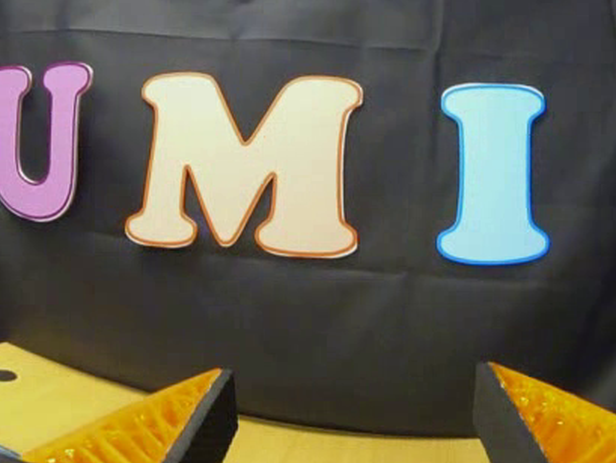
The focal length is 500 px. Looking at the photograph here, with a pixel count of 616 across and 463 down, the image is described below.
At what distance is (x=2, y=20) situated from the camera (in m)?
0.78

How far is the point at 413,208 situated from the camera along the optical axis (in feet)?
2.35

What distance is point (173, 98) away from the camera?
744 millimetres

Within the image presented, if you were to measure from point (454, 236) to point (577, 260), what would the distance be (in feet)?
0.69

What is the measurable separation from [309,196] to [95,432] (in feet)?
2.09

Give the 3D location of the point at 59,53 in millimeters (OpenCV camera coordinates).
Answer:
(-478, -352, 759)

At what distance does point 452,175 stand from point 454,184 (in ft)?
0.05

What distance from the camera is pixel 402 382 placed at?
733 mm

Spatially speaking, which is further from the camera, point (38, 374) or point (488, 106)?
point (38, 374)

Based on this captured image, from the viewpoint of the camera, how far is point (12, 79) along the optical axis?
2.498 feet

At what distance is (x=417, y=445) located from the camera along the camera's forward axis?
0.72 meters

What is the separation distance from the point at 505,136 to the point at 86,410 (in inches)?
33.77

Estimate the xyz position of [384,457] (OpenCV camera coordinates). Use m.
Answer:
(0.110, 0.416, 0.689)

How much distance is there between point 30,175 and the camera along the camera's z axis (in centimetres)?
76.8

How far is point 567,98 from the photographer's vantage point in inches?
26.33

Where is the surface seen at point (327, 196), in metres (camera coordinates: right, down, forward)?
(0.030, -0.059, 0.732)

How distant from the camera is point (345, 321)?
0.74 meters

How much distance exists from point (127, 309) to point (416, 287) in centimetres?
48.2

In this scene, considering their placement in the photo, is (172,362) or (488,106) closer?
(488,106)

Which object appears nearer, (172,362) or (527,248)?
(527,248)

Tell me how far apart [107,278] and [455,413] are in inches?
24.94
